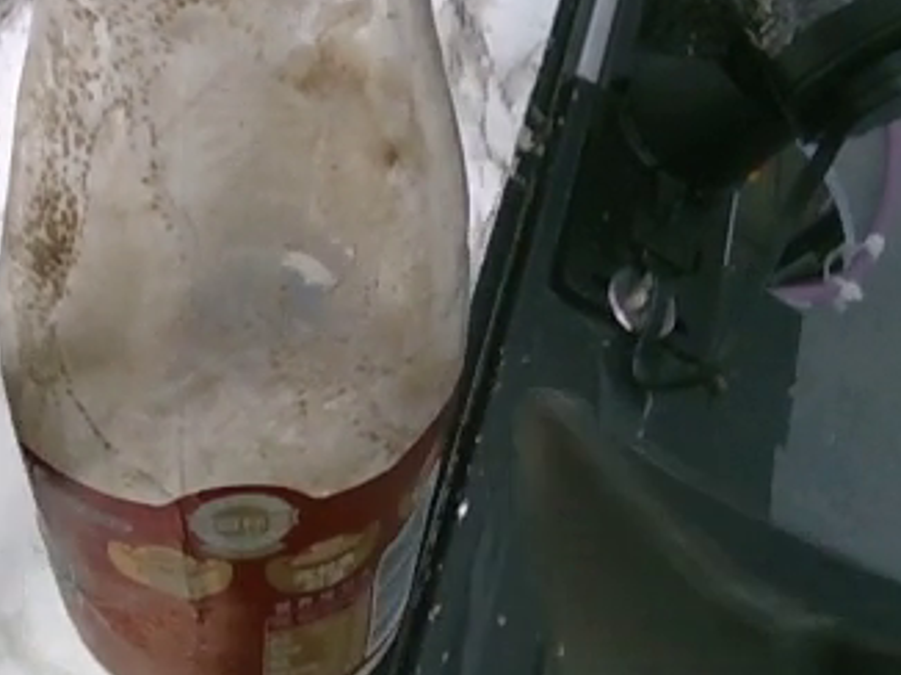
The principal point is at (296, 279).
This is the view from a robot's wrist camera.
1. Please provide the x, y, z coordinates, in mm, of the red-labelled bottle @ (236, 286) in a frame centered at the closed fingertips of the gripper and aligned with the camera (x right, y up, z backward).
(0, 18, 35)
